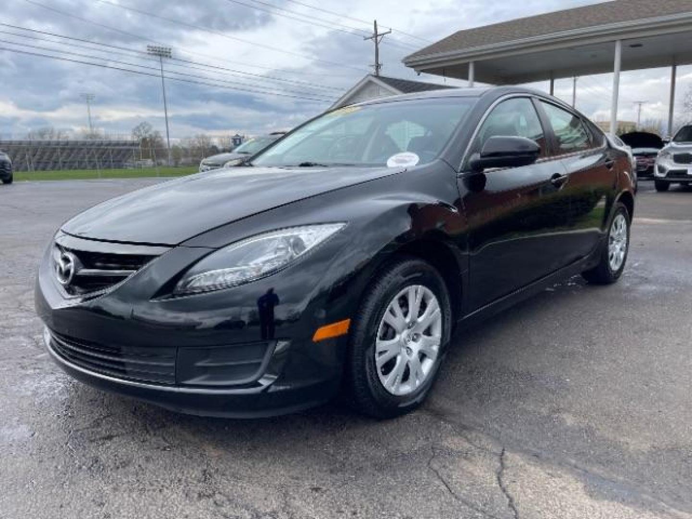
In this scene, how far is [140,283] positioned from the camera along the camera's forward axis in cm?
220

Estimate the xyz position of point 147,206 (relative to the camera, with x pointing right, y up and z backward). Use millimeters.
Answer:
(-936, 248, -2781)

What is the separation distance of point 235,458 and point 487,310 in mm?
1605

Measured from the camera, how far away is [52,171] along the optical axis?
48.4 metres

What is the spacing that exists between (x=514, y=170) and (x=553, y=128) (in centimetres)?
89

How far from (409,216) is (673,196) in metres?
12.6

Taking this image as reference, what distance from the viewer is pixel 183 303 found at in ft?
7.06

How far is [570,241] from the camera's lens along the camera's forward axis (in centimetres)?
404

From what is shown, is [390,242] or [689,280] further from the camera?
[689,280]

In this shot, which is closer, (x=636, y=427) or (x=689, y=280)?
(x=636, y=427)

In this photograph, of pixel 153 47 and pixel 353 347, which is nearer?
pixel 353 347

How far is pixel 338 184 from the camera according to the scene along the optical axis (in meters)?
2.67

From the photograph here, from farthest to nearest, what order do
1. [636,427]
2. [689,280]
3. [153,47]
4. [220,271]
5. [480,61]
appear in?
1. [153,47]
2. [480,61]
3. [689,280]
4. [636,427]
5. [220,271]

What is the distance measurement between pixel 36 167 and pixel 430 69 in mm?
43368

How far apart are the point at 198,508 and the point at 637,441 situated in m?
1.79

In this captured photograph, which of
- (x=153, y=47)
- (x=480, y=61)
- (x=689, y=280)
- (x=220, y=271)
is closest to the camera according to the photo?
(x=220, y=271)

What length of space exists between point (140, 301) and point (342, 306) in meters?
0.76

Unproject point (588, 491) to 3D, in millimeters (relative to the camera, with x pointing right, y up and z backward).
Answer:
(878, -840, -2129)

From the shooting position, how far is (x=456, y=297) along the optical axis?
3.00m

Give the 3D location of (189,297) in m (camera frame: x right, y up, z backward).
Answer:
(-0.57, -0.14, -2.16)

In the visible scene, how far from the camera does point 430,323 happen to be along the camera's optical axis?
276 centimetres

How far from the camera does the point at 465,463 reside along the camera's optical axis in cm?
231

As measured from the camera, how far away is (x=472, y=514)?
2.00 m
